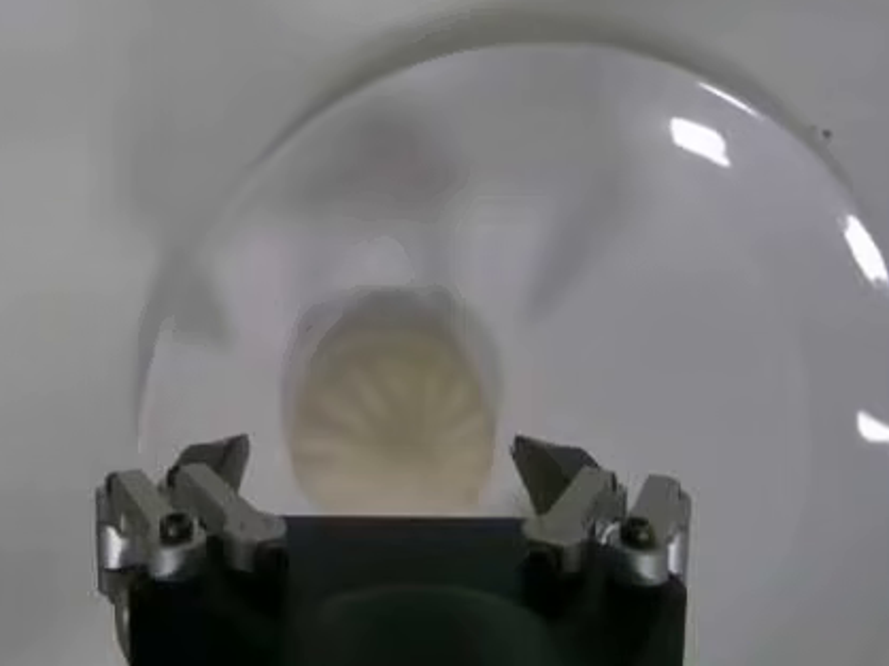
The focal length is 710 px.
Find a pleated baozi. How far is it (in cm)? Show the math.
Location: (390, 398)
Endpoints: (288, 414), (492, 414)
Size in the image = 492 - 288 = 204 px
Real size: about 8.2 cm
Depth = focal length * real size / size in the image = 710 * 8.2 / 204 = 28.5 cm
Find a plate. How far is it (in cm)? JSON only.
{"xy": [705, 339], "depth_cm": 29.1}
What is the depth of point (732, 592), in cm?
29.1
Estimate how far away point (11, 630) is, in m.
0.278
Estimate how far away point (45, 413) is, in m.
0.279
